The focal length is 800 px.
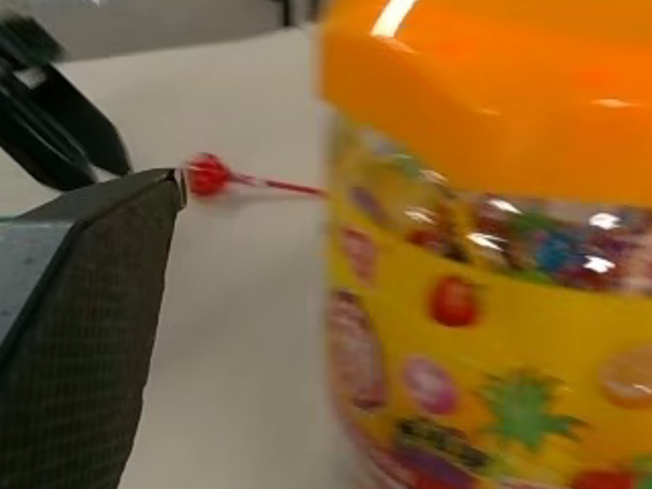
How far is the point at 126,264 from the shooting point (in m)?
0.087

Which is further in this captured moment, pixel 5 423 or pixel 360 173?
pixel 360 173

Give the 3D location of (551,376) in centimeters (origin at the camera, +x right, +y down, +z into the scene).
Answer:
(5.1, 3.0, 18.0)

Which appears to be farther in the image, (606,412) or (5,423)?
(606,412)

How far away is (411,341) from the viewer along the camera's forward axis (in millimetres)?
195

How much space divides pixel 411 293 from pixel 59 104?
0.288 meters

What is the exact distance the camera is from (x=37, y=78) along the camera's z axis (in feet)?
1.355

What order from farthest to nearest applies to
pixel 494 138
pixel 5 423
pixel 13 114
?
pixel 13 114 > pixel 494 138 > pixel 5 423

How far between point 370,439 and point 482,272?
0.069 meters

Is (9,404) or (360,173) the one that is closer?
(9,404)

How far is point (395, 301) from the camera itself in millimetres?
194

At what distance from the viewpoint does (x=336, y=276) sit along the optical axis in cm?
21.6

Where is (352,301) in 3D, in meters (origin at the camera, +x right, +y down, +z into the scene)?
(0.007, 0.014, 0.210)

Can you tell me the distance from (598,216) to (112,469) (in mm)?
114

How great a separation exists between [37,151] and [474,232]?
0.951 ft

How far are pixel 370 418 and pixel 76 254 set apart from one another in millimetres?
154

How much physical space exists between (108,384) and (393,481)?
0.158 metres

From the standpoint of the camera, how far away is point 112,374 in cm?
8.2

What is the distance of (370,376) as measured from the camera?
212mm

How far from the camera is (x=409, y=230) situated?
0.183 m

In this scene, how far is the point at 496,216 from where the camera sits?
0.563 feet

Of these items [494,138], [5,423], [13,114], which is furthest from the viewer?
[13,114]

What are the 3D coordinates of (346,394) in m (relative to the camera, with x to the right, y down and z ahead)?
(0.006, 0.040, 0.226)
